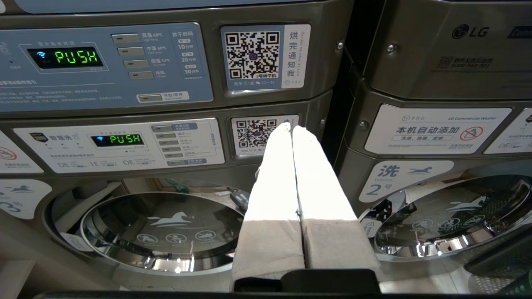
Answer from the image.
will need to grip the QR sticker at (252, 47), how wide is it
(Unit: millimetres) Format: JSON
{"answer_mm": 62}
